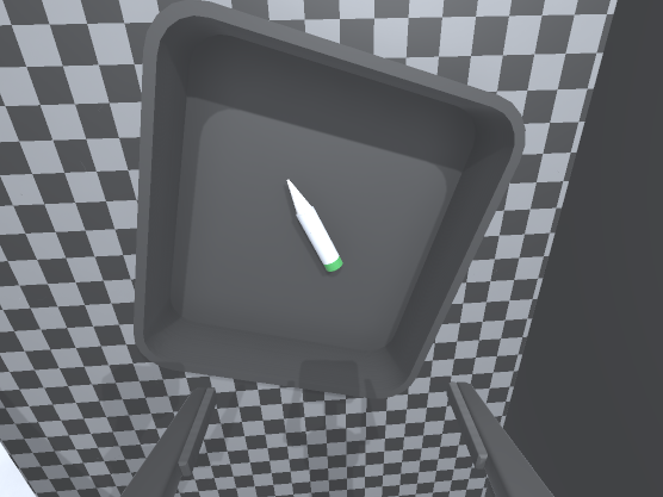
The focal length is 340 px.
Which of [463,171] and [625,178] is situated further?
[625,178]

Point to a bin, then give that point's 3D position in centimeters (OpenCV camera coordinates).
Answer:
[347,160], at (1.4, -7.8, 29.8)

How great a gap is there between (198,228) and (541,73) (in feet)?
1.075

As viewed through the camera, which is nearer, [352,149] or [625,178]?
[352,149]

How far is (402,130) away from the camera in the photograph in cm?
29.1

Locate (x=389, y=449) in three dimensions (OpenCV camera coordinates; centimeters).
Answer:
(8.0, 28.2, 46.3)

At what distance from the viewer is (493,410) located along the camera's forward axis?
0.445 m

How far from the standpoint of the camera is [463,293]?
1.201 ft

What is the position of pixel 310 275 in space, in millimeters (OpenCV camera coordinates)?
(-22, 28, 342)

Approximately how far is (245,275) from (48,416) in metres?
0.312

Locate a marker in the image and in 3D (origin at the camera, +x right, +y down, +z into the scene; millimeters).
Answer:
(315, 230), at (-15, -16, 304)

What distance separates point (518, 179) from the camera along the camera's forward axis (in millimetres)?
318

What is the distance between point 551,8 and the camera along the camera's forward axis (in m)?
0.264

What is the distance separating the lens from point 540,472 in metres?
0.790

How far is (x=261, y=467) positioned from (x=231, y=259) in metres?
0.323

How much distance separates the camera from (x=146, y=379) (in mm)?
386

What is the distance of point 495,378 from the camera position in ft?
1.381

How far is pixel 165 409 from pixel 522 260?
448 mm
